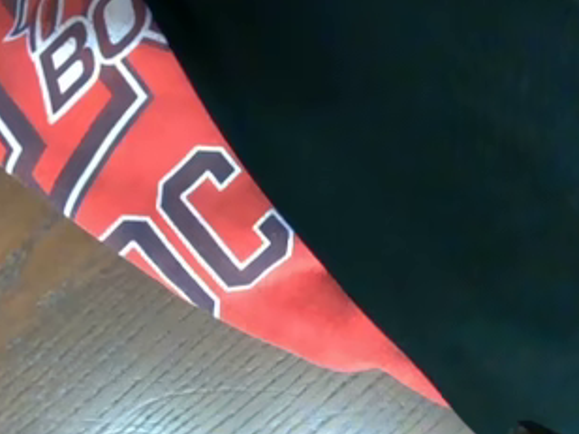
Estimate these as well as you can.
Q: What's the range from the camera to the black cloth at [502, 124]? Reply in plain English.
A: About 8.5 in from the camera.
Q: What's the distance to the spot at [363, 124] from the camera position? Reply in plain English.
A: Somewhere near 8.2 in.
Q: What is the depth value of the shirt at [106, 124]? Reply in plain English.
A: Looks like 7.8 in.
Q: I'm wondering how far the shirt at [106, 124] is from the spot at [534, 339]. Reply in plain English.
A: Approximately 6.4 in.
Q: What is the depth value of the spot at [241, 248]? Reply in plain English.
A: Estimated at 8.1 in.
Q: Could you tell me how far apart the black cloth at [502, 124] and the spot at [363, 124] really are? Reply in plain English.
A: Best guess: 1.8 in.
